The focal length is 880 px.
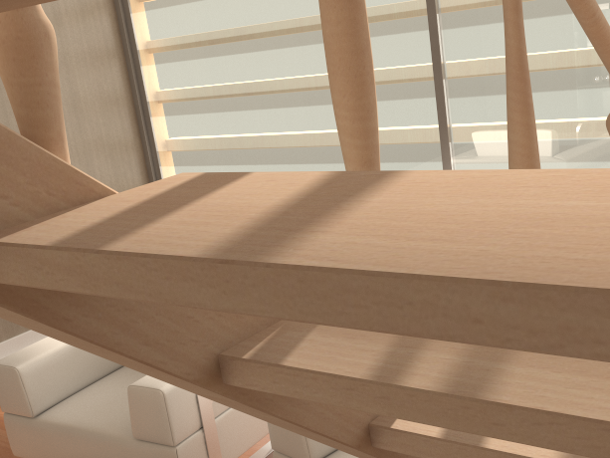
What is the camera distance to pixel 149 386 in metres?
2.80

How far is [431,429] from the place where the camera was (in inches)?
37.9

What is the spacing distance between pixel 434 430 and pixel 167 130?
190 inches

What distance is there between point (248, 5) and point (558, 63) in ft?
5.94

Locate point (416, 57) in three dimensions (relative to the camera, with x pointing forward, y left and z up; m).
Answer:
(4.36, -0.54, 0.83)

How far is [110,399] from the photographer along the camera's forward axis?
3.20m

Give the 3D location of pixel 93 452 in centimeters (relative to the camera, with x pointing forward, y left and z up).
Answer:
(304, 74, -78)

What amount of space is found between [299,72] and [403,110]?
676 mm

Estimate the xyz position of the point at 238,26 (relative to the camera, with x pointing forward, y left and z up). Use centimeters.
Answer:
(500, 37, 113)

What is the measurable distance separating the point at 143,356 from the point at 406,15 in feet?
12.6

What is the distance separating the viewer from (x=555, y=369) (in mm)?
667

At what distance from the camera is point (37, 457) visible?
3.24 metres

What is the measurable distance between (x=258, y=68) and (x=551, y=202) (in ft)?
15.2

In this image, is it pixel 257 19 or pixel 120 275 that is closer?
pixel 120 275

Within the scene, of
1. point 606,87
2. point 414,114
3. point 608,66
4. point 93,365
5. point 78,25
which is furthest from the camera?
point 78,25

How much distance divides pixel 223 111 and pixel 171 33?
1.89ft

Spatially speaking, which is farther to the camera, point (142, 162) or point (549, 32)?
point (142, 162)

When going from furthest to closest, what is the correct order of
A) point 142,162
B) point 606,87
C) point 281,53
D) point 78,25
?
point 142,162 > point 78,25 > point 281,53 > point 606,87

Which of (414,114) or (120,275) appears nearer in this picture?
(120,275)

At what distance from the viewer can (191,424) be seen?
2864 mm

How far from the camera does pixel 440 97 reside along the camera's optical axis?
4307 mm

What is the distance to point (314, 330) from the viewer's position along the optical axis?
83 centimetres

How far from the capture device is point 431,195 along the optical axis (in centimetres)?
53
